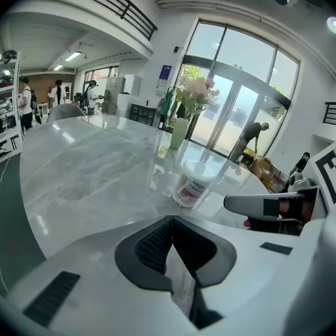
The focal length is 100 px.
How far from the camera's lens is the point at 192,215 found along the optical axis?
6.41 inches

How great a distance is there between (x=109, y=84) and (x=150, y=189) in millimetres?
4131

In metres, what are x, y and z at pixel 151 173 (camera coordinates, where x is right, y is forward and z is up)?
(-0.039, 0.230, -0.013)

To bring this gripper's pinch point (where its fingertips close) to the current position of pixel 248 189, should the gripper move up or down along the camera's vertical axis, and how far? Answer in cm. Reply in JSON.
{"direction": "down", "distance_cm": 2.9}

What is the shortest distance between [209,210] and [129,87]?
12.001ft

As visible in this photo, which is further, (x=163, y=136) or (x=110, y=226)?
(x=163, y=136)

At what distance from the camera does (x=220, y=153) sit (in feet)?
9.561

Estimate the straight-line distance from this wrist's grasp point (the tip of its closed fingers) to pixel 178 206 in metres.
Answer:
0.066

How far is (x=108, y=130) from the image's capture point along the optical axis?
37.8 centimetres

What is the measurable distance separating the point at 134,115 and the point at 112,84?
4.506 feet

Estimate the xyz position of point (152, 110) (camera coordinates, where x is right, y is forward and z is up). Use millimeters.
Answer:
(-467, 2718, 1723)

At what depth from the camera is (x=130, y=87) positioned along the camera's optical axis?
243.7cm

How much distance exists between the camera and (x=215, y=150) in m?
2.937

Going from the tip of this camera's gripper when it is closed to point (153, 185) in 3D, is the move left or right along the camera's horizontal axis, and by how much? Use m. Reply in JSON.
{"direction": "left", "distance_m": 0.039}

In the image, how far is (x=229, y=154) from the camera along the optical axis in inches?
110.52

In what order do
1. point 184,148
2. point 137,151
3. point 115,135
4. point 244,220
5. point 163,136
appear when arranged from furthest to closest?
point 163,136, point 184,148, point 115,135, point 137,151, point 244,220

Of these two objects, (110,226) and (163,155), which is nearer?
(110,226)

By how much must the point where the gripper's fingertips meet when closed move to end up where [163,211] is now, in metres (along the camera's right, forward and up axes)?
(-0.018, 0.046, -0.019)

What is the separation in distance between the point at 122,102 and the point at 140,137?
10.265 ft

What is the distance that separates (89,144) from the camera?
25.3 centimetres

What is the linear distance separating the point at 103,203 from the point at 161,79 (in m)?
3.440

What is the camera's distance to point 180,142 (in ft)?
1.296

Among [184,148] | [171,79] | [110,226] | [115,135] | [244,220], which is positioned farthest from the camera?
[171,79]

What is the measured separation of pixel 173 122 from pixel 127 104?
61.94 inches

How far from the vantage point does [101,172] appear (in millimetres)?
184

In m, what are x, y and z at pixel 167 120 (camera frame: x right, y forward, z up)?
(-0.036, 3.051, 1.553)
